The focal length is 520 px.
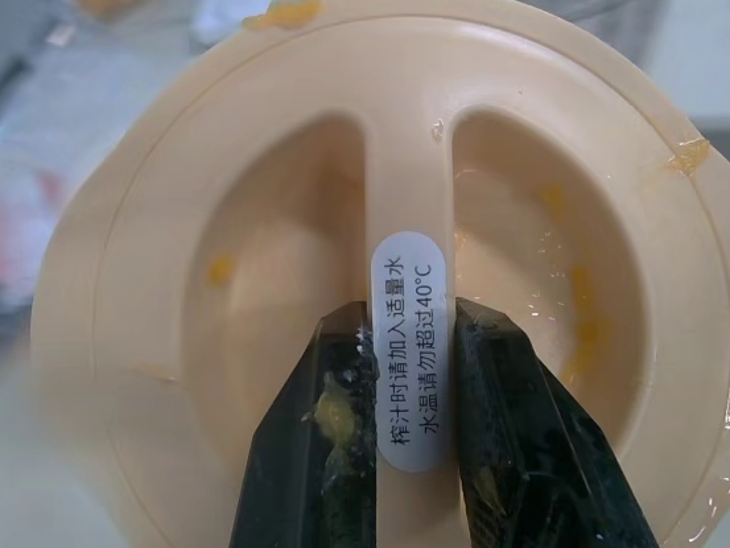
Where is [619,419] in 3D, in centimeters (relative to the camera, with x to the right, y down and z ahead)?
(4.8, 2.7, 9.7)

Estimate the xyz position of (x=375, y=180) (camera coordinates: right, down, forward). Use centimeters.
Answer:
(0.2, -1.7, 9.4)

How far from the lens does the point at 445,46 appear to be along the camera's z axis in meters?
0.103

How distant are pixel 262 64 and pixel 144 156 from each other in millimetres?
29

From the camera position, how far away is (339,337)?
0.080 m

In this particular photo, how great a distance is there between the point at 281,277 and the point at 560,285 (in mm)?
61

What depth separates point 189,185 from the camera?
9.8 centimetres

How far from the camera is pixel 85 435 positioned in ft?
0.303

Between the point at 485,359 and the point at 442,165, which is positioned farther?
the point at 442,165

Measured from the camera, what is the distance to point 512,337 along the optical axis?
0.257 feet

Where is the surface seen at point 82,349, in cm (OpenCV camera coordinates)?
(-5.2, 1.4, 9.4)

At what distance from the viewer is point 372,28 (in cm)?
10.3

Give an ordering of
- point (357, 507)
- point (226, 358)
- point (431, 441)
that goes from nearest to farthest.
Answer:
point (357, 507), point (431, 441), point (226, 358)

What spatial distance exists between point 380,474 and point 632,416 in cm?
4.9

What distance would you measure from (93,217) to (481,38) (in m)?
0.084

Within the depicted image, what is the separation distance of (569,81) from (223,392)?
0.308 feet

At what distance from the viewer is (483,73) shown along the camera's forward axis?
103 millimetres

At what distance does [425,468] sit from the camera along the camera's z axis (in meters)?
0.085

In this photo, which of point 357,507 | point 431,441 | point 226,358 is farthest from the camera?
point 226,358

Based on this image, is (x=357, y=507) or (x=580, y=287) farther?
(x=580, y=287)

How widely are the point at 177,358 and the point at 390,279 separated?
0.042m

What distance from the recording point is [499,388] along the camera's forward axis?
0.230 ft

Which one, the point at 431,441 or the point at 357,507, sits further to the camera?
the point at 431,441
